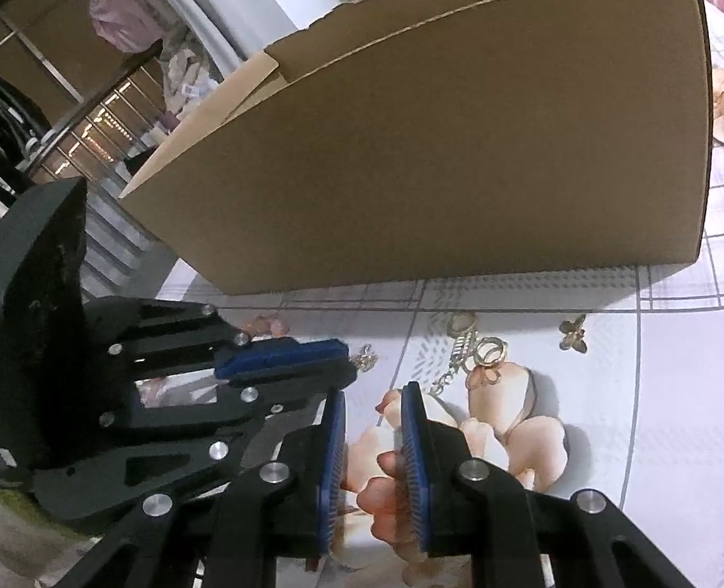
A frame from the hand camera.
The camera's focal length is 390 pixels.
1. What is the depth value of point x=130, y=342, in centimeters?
It's about 15.4 centimeters away.
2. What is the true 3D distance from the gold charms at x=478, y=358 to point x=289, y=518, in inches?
About 3.9 inches apart.
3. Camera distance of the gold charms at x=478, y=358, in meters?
It's roughly 0.145 meters from the lens.
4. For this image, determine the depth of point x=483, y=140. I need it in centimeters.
Estimated at 10.6 centimeters.
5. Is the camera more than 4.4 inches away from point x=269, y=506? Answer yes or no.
no
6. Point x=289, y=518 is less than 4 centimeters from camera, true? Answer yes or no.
no
